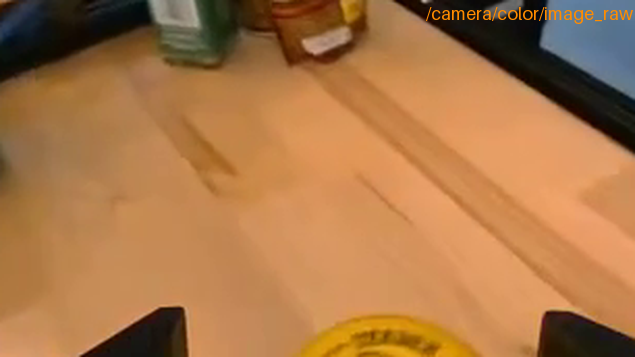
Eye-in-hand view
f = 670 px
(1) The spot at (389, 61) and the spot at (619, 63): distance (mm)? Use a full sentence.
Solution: Measured in 3D, the distance from the spot at (389, 61) to the spot at (619, 63) is 1409 millimeters.
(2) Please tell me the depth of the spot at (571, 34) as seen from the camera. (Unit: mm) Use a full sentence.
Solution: The camera sees the spot at (571, 34) at a depth of 1751 millimeters.
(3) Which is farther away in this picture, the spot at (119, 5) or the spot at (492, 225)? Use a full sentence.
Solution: Out of the spot at (119, 5) and the spot at (492, 225), the one further from the camera is the spot at (119, 5).
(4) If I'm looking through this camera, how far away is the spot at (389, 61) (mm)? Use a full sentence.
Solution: The estimated depth of the spot at (389, 61) from the camera is 418 millimeters.
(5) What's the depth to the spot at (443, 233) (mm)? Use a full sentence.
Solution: By my estimate, the spot at (443, 233) is 311 millimeters from the camera.
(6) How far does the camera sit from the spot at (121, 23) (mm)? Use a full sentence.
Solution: From the lens, the spot at (121, 23) is about 468 millimeters away.
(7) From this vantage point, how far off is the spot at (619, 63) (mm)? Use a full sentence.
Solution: Seen from the camera, the spot at (619, 63) lies at a depth of 1642 millimeters.
